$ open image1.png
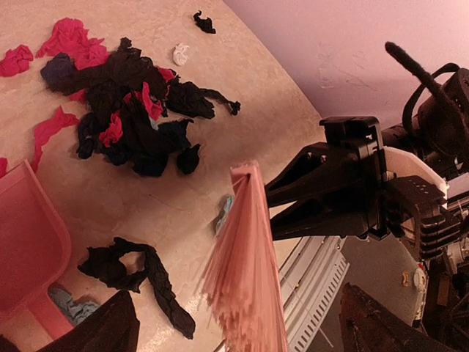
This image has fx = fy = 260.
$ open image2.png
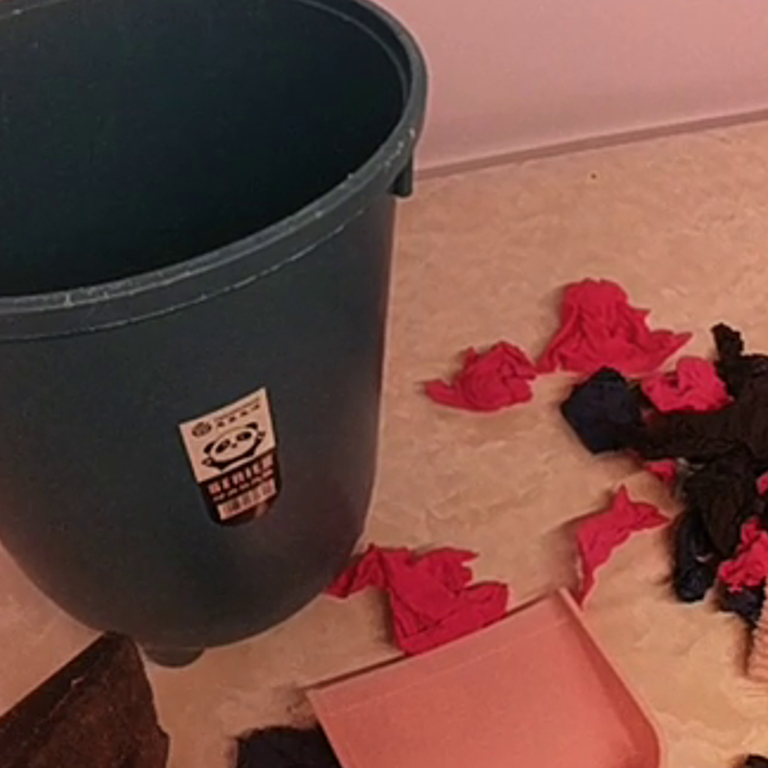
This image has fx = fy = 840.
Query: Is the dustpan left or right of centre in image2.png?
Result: right
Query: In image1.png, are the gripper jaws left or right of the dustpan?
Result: right
